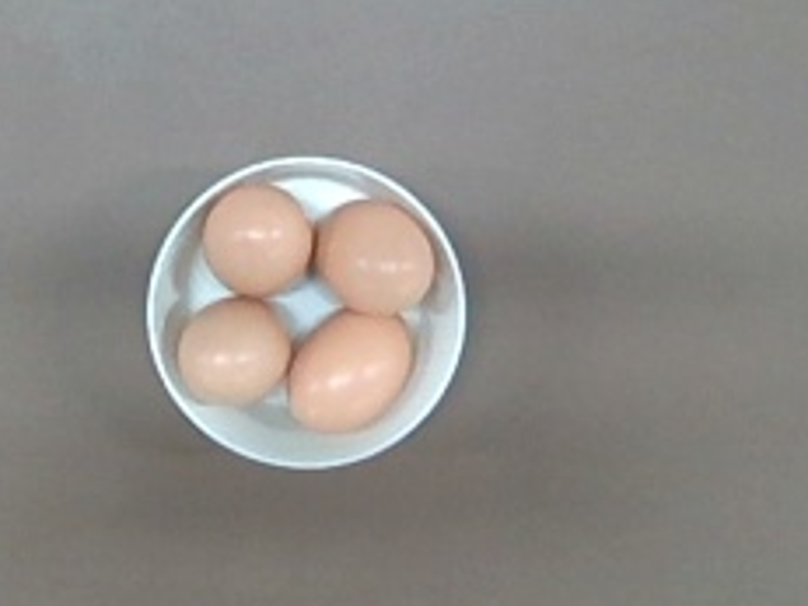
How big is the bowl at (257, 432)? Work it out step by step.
Real span ≈ 12.1 cm
Edge pixels: (148, 313), (463, 313)
Span in pixels = 463 − 148 = 315 px
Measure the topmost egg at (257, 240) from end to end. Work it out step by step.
Real span ≈ 4.2 cm
Edge pixels: (257, 183), (257, 295)
Span in pixels = 295 − 183 = 112 px
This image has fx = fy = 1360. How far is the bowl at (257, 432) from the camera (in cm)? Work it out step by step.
Distance from the camera = focal length × real span ÷ span in pixels = 1360 × 12.1 ÷ 315 = 52.2 cm
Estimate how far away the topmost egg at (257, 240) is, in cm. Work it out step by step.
Distance from the camera = focal length × real span ÷ span in pixels = 1360 × 4.2 ÷ 112 = 51.0 cm
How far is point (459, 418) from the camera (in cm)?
56.6
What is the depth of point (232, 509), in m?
0.573
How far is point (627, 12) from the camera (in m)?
0.535
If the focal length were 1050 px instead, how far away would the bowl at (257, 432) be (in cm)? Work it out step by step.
Distance from the camera = focal length × real span ÷ span in pixels = 1050 × 12.1 ÷ 315 = 40.3 cm
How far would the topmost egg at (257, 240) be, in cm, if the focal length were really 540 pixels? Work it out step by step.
Distance from the camera = focal length × real span ÷ span in pixels = 540 × 4.2 ÷ 112 = 20.2 cm
